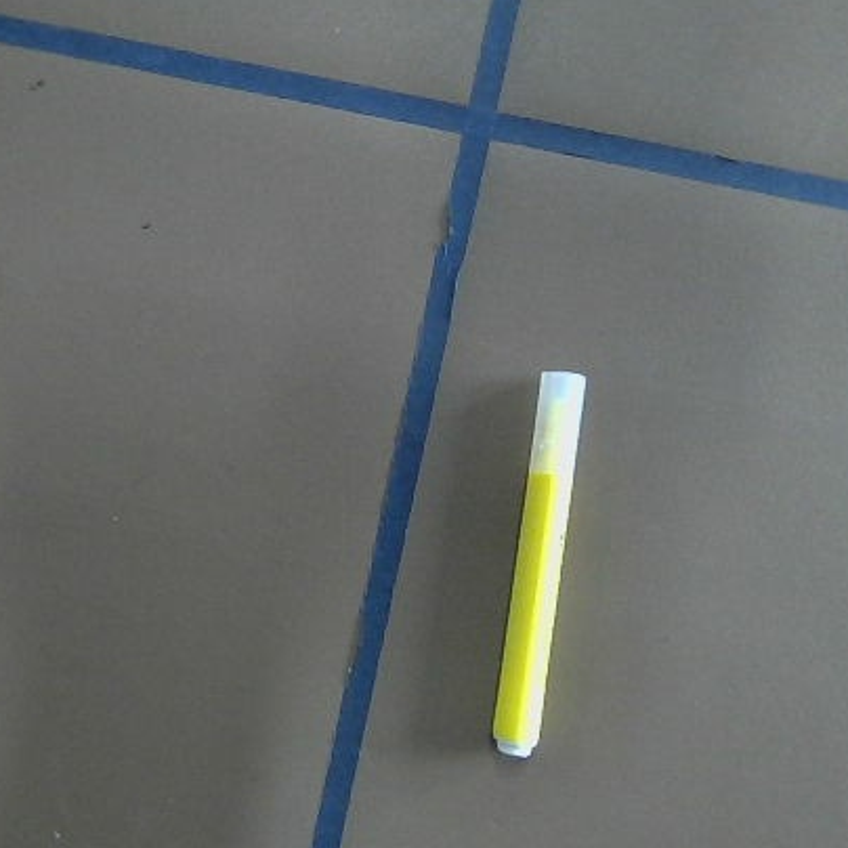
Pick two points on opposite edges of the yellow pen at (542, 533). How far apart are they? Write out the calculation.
True span ≈ 13.3 cm
Edges: (512, 756), (564, 371)
Apparent span = √((564 - 512)² + (756 - 371)²) = 388 px
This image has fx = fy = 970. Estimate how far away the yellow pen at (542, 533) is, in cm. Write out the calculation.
Depth = focal length × true span / apparent span = 970 × 13.3 / 388 = 33.2 cm
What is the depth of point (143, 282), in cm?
34.8
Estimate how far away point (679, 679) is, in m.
0.34
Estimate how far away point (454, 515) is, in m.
0.34
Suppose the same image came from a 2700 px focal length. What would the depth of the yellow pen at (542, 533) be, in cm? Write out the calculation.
Depth = focal length × true span / apparent span = 2700 × 13.3 / 388 = 92.6 cm
